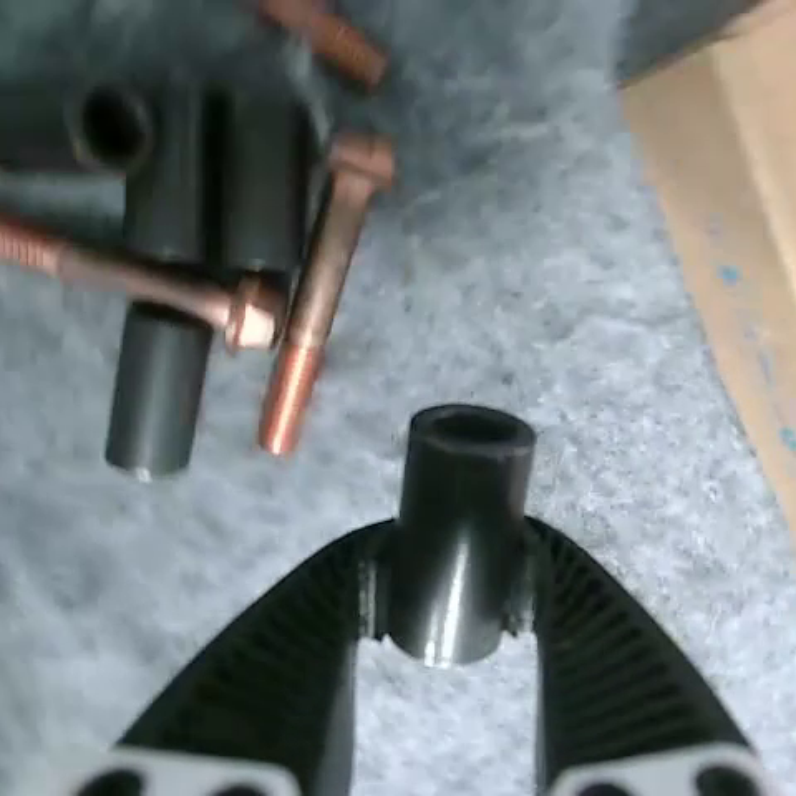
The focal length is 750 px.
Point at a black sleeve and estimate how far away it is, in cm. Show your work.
Pixel: (468, 475)
Edge pixels: (443, 667), (455, 404)
Span in the image = √((455 - 443)² + (667 - 404)²) = 263 px
Real span ≈ 3.9 cm
Depth = focal length × real span / span in the image = 750 × 3.9 / 263 = 11.1 cm
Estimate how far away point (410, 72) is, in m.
0.167
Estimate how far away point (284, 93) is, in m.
0.162
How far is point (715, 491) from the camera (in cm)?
20.8
